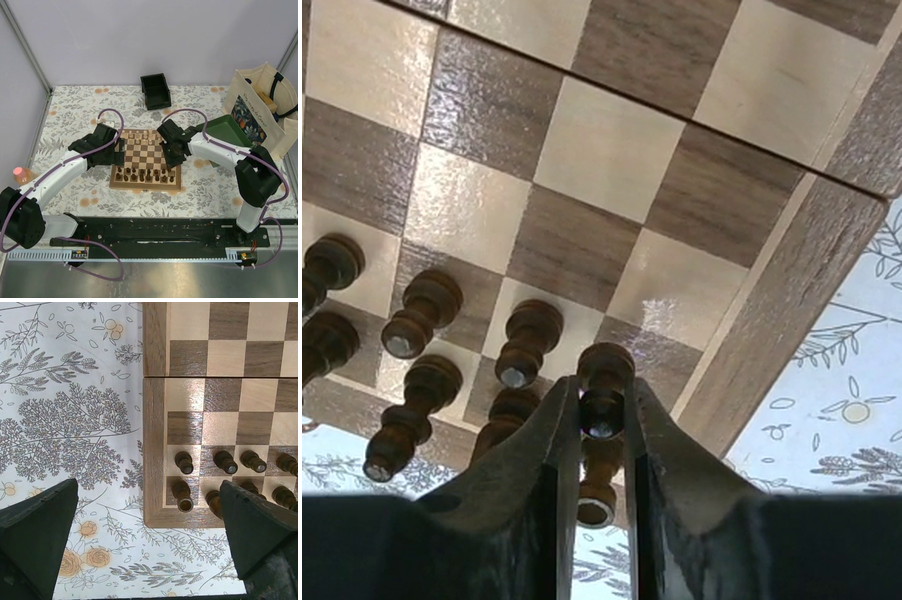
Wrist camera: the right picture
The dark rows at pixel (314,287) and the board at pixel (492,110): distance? The distance is about 7 centimetres.
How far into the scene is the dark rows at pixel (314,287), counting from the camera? 16 centimetres or so.
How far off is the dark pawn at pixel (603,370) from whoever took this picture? The depth is 16 centimetres.
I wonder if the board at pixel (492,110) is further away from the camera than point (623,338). No
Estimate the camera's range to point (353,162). It's roughly 16 centimetres from the lens.
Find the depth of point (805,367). That's 20 centimetres.
